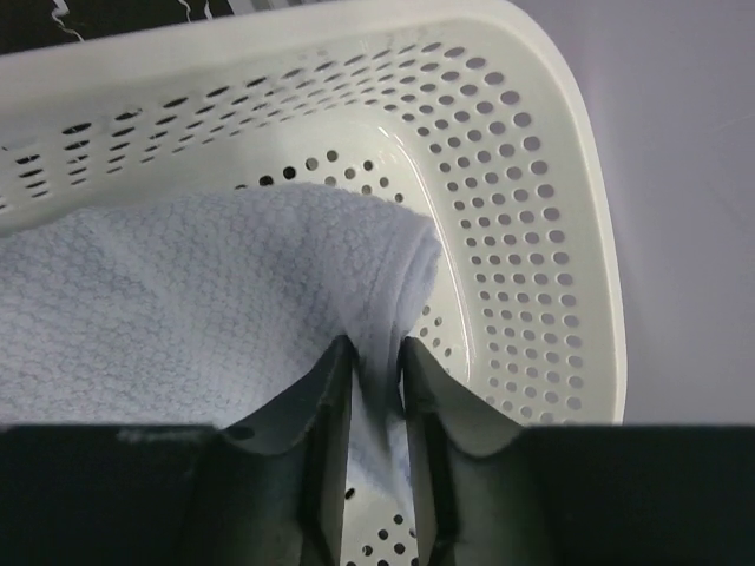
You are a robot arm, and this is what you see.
In the pointing direction, the distance still to close between the jaws and the white perforated plastic basket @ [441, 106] is 0.11 metres.
To line the gripper up with the towel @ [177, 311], it needs to move 0.07 metres left.
The left-right offset of the white perforated plastic basket with respect to the end effector is 0.03 metres right.
